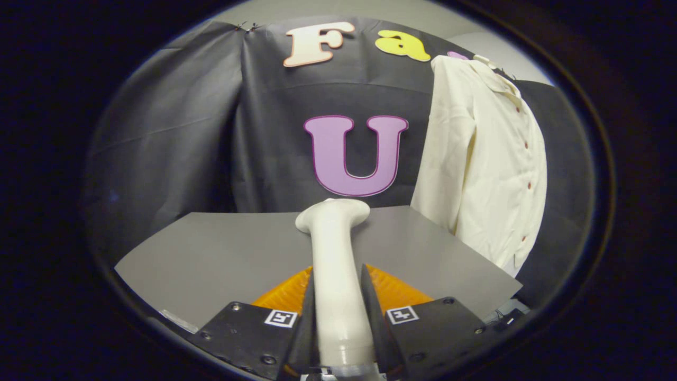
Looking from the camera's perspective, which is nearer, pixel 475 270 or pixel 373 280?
pixel 373 280

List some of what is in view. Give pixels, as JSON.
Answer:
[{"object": "steamer", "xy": [336, 254]}]

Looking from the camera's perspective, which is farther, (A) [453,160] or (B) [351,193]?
(B) [351,193]

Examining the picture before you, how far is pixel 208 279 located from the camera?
0.13 meters

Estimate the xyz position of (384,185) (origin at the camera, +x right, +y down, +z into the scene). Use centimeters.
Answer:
(13.4, -4.4, 54.4)

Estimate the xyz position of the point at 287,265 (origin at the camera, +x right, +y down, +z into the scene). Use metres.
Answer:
(-0.062, 0.087, 0.174)

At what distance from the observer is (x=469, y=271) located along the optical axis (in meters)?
0.14

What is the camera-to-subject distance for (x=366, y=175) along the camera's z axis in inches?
21.43

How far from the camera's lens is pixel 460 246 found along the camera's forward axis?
19.1 cm

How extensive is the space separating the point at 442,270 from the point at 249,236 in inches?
10.53

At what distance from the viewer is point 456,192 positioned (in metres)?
0.22

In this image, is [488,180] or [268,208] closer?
[488,180]

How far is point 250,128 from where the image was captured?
0.45m

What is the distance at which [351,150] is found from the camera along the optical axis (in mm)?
519

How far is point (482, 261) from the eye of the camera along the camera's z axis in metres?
0.15

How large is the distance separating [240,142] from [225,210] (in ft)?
0.78

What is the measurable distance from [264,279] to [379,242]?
0.498ft

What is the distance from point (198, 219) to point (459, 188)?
497 mm
